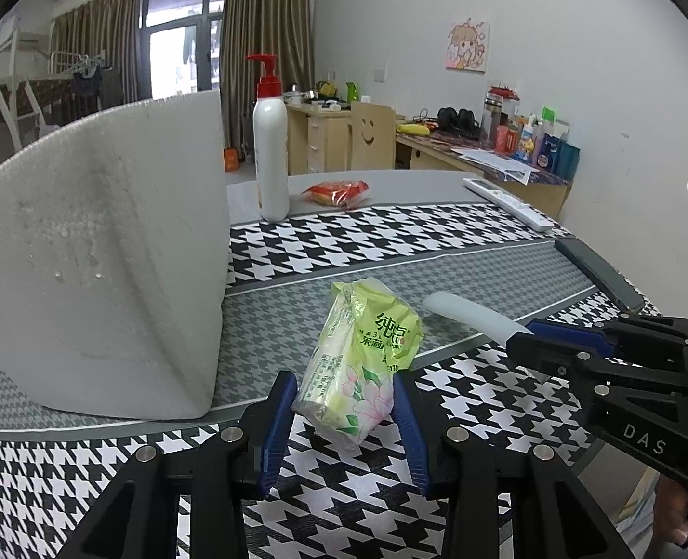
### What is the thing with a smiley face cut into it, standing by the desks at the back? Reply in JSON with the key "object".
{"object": "chair"}

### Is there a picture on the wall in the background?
Yes, there is.

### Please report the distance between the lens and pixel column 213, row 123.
18.2 centimeters.

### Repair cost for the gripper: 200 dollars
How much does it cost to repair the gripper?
200 dollars

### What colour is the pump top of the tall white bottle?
Red

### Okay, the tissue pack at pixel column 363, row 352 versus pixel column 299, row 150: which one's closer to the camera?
The tissue pack at pixel column 363, row 352 is closest.

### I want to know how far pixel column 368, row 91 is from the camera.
It's roughly 213.2 centimeters from the lens.

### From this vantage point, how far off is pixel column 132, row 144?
It's 7.3 centimeters away.

